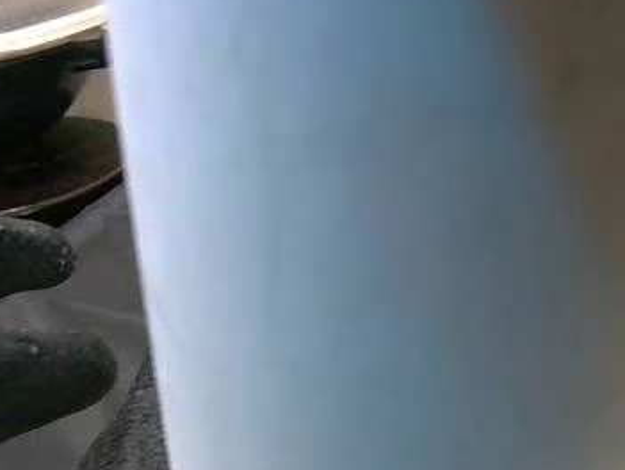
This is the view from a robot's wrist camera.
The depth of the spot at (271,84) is 0.043 meters.
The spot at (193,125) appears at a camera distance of 0.047 meters.
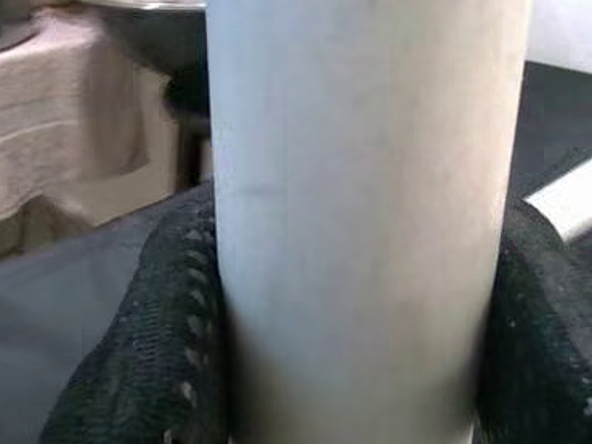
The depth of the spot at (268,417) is 0.075 meters.
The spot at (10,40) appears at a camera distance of 0.686 meters.
